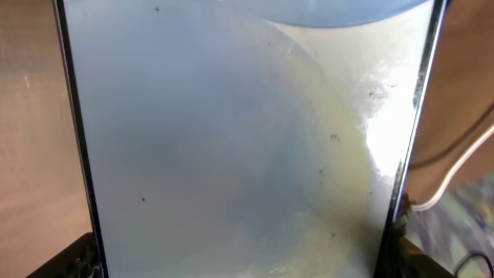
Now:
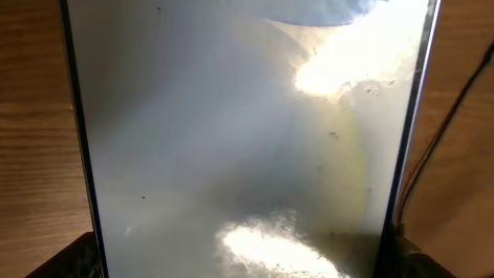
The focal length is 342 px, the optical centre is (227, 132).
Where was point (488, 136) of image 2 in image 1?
[493, 6]
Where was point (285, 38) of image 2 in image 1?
moved
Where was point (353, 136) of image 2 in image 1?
moved
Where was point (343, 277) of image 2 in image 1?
moved
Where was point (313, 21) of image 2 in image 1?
moved
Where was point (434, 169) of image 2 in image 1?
hidden
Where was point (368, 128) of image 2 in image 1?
moved
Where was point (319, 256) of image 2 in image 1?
moved
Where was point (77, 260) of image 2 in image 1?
on the gripper
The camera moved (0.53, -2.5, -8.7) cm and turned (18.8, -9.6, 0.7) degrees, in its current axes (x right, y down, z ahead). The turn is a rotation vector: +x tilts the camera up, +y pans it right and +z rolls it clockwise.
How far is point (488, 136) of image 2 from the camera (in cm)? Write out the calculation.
Match in image 1: (493, 6)
Lens distortion: small
Corrected for the turn = (493, 6) rotated by (-18.8, 9.6, -0.7) degrees = (574, 110)
Shift in x = 574 - 488 = 86 px
Pixels from centre = 574 - 227 = 347 px
Depth = (focal length · move right - pixels from centre · move ahead) / shift = (342 · 0.53 - 347 · (-8.7)) / 86 = (181.26 - (-3018.9)) / 86 = 3200.16 / 86 = 37.2 cm
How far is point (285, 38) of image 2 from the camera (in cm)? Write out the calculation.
Match in image 1: it moved, so can't triangulate
Depth by eye ≈ 7.0 cm
